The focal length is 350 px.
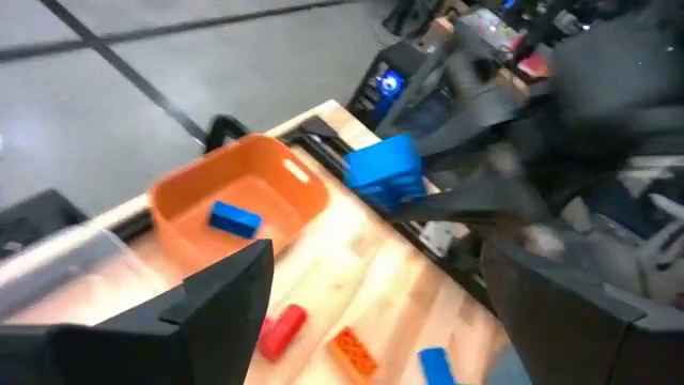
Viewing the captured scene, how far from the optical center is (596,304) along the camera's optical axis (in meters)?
0.06

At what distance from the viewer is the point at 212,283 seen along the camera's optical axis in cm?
7.4

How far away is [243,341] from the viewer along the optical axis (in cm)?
8.3

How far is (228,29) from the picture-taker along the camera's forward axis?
7.617 feet

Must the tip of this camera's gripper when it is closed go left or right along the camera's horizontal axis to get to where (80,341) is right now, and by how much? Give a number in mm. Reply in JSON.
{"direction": "left", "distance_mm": 40}

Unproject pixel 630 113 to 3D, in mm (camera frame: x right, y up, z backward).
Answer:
(119, 34, -143)

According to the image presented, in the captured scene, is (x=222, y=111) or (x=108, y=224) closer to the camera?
(x=108, y=224)

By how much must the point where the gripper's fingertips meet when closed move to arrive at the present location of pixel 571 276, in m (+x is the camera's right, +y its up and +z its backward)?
(0.041, 0.001, 0.032)

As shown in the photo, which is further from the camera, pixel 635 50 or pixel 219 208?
pixel 219 208

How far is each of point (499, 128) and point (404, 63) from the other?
1.97m

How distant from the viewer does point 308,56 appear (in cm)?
260.4

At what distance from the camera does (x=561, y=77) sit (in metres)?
0.17

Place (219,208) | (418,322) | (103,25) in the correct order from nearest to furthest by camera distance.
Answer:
(219,208)
(418,322)
(103,25)

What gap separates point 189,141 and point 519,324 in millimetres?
1713

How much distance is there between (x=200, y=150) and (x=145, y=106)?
0.34m

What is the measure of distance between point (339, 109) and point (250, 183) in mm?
319

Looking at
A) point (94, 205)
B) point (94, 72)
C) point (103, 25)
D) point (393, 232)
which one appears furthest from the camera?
point (103, 25)

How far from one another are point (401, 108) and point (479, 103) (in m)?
1.91

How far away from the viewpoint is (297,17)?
2.94 meters

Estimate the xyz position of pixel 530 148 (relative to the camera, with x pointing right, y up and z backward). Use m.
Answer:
(0.107, 0.028, -0.199)

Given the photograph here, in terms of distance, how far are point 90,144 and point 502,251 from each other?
166.5cm

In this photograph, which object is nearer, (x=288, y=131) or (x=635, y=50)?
(x=635, y=50)

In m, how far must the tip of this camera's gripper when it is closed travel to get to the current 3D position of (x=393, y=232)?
0.51

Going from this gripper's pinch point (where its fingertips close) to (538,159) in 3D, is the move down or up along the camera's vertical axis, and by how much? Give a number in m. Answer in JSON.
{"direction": "up", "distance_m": 0.040}

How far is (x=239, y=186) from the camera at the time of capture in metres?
0.51

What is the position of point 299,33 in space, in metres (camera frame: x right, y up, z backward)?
(-0.367, 1.305, -2.773)

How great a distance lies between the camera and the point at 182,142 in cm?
157.1
